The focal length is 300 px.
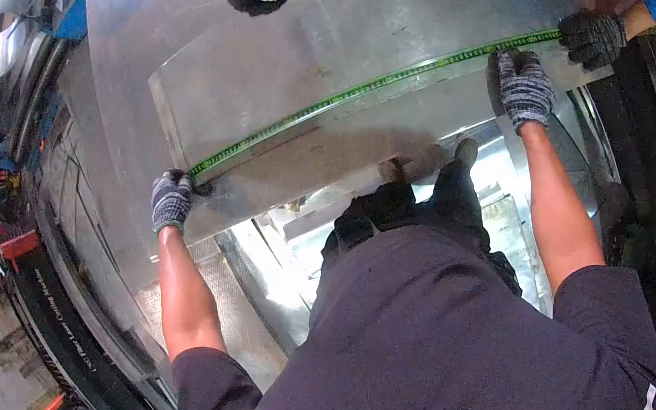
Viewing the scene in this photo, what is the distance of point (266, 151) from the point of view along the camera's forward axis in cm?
54.9

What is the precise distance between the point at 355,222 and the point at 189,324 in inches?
14.70

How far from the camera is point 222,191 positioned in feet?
1.939

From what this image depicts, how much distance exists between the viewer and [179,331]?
34.7 cm

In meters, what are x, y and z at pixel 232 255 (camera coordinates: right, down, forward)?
(-0.599, 0.319, 1.778)

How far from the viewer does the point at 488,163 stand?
119.6 cm

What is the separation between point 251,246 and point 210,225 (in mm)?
1109

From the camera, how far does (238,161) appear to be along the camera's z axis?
566 mm

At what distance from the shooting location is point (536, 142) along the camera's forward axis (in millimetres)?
367

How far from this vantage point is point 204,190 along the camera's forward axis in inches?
23.45

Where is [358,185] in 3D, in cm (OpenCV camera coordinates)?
(15.0, -9.5, 145.3)

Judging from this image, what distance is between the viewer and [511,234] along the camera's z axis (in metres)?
1.274

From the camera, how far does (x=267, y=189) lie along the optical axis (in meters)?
0.570

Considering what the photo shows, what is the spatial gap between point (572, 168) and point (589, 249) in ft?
4.397

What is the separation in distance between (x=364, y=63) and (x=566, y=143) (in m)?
1.375

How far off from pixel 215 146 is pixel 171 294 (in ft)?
1.032

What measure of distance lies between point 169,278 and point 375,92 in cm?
45.7

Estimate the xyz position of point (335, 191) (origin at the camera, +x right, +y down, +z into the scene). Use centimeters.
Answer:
(3.9, -6.6, 145.6)
